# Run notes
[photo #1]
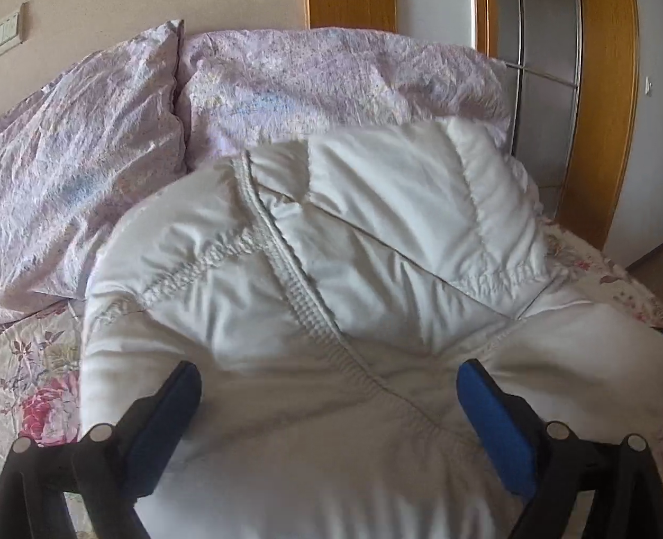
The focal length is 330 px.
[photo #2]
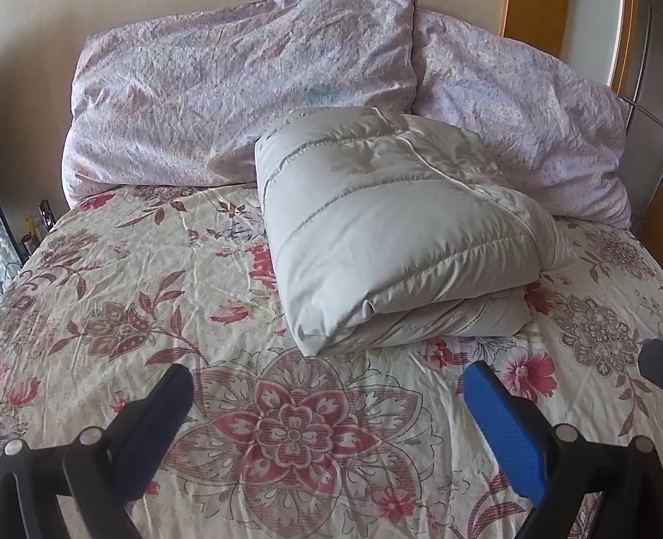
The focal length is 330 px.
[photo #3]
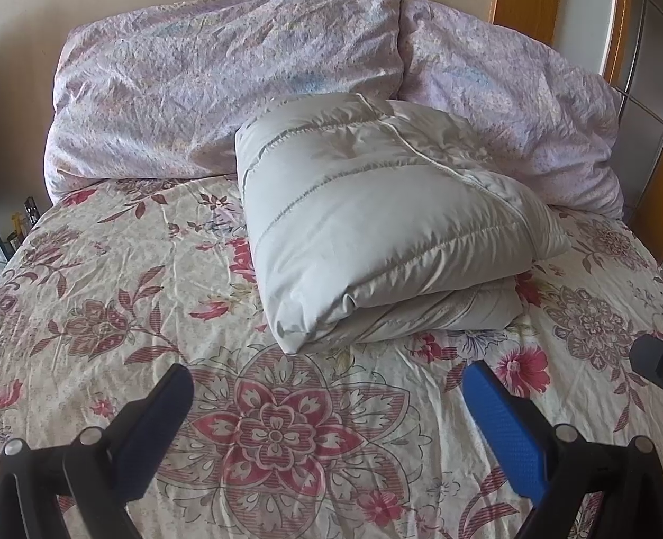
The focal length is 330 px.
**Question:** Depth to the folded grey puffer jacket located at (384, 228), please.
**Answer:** 217 mm.

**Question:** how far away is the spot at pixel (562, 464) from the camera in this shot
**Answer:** 49 mm.

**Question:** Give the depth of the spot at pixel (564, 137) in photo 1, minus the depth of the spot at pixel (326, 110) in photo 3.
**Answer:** 810 mm.

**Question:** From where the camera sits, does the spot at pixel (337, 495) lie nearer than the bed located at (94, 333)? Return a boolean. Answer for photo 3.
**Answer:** True

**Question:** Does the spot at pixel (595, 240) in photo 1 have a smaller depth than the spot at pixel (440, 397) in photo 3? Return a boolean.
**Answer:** False

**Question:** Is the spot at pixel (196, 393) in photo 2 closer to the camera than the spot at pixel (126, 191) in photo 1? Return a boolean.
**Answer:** True

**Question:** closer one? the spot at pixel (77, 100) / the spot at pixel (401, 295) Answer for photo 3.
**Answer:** The spot at pixel (401, 295).

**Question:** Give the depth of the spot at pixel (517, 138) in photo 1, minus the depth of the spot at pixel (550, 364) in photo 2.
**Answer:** 791 mm.

